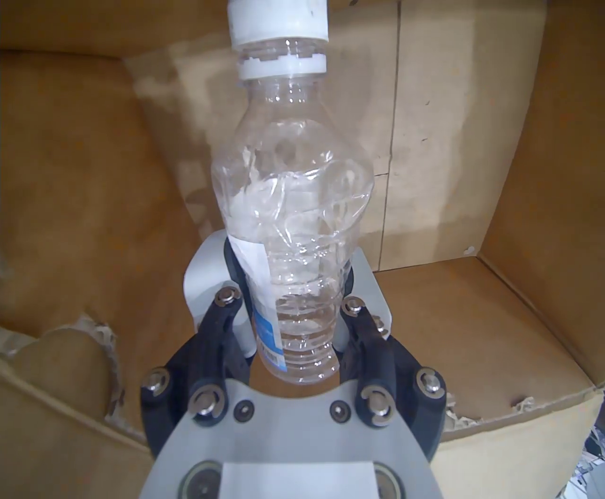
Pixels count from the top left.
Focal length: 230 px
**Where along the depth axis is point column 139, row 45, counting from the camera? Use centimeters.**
About 11.6 cm.

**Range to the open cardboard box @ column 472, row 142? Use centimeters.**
I'd estimate 17.9 cm.

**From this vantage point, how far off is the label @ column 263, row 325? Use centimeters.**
It's 11.5 cm away.

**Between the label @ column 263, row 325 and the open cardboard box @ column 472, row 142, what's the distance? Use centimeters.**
21.8 cm or so.

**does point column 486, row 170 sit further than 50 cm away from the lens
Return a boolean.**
false

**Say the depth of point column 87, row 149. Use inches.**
Somewhere near 4.1 in.

